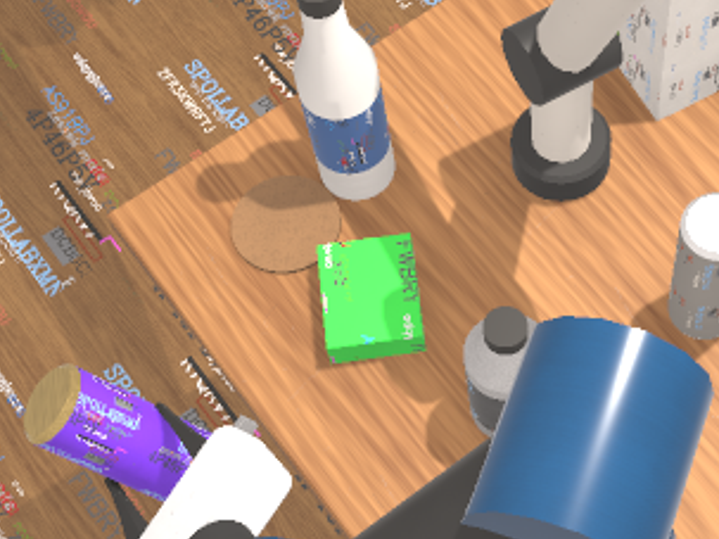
how far away is the surface at (x=596, y=70) from the box seen at (x=371, y=297)
Tell me briefly.
They're about 23.7 cm apart.
Of the two, the box seen at (x=371, y=297) and the surface at (x=539, y=428), which is closest to the camera? Tell me briefly.
The surface at (x=539, y=428) is closer to the camera.
How far apart are the can seen at (x=713, y=264) and the bottle seen at (x=340, y=93) in real space, point to point? Tell me briefly.
roughly 28.8 cm
